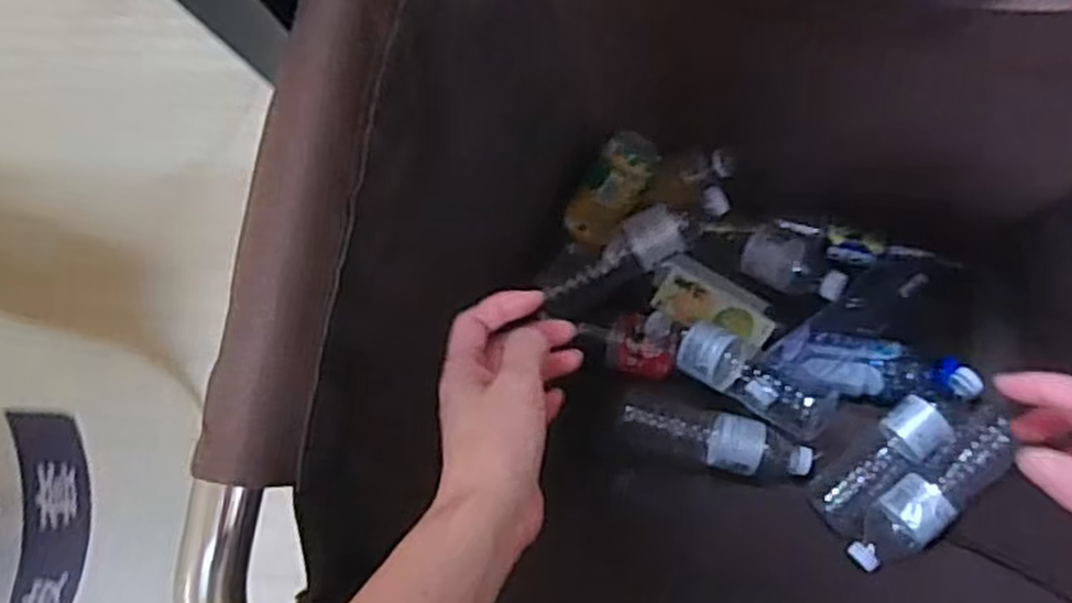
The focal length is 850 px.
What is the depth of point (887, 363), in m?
0.911
